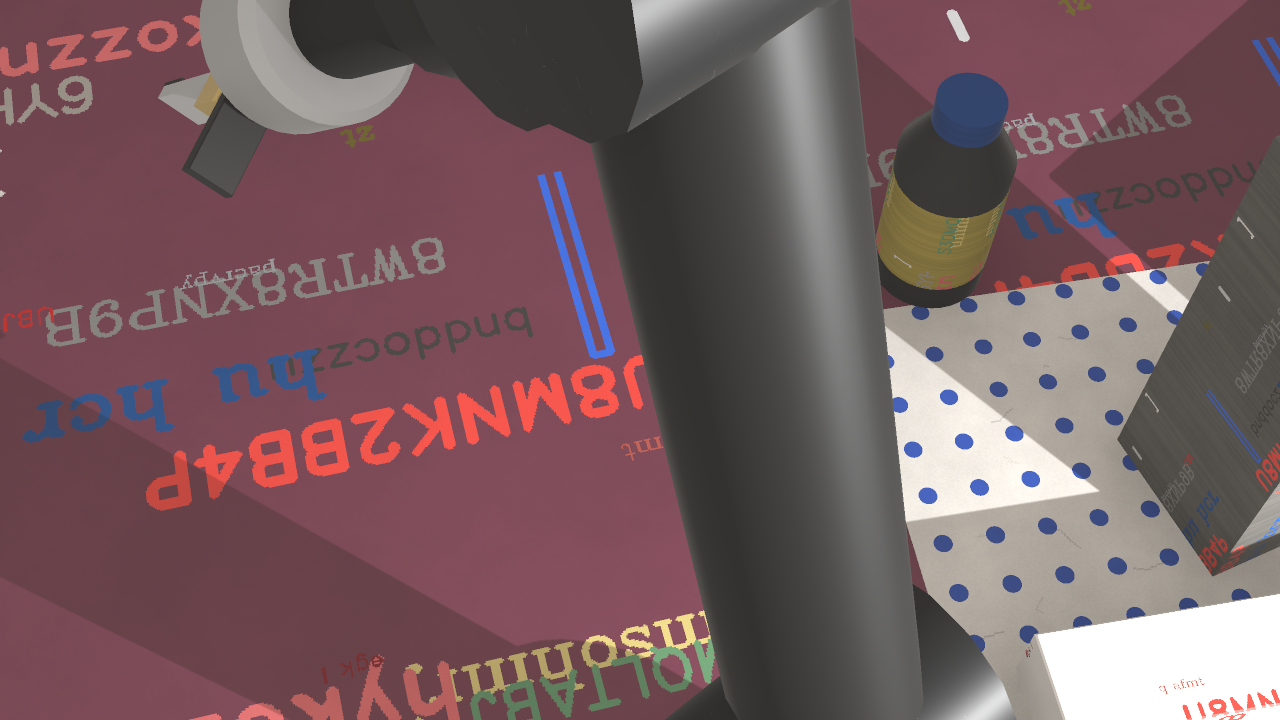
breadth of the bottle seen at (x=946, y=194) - 0.050m
